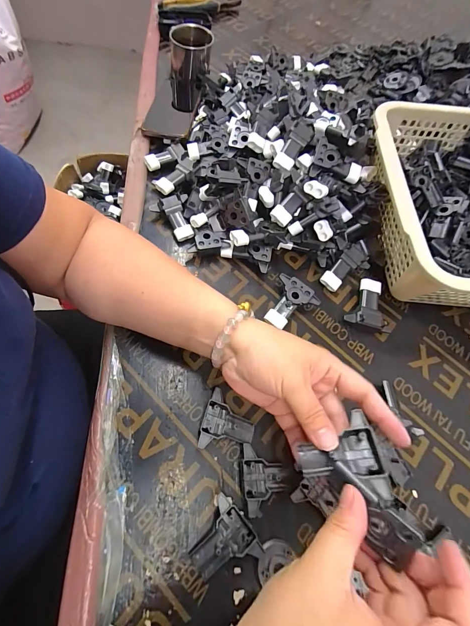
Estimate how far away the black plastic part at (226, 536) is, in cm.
28.3
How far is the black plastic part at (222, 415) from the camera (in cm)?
32.8
